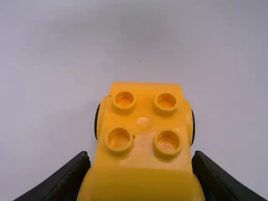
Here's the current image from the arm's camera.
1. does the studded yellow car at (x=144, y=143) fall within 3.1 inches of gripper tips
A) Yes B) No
A) Yes
